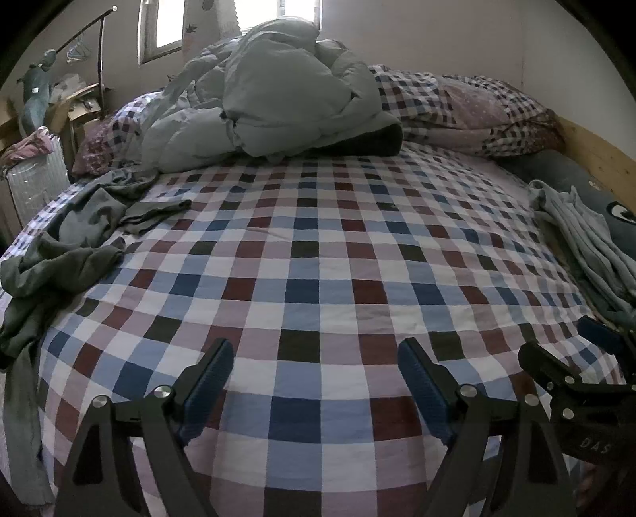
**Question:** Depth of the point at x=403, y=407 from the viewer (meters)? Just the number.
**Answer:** 0.11

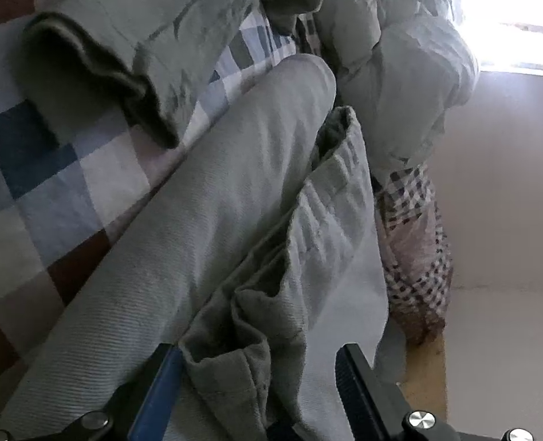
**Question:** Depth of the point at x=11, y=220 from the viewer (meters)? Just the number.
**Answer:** 0.08

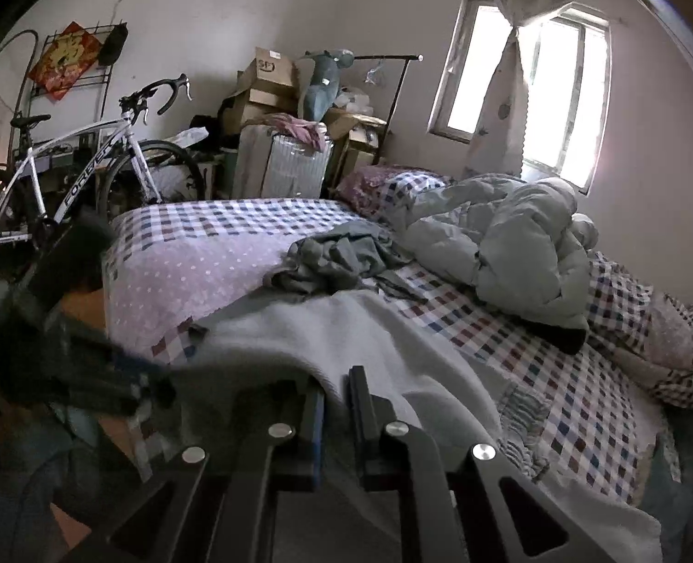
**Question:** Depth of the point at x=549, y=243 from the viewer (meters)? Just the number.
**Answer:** 0.49

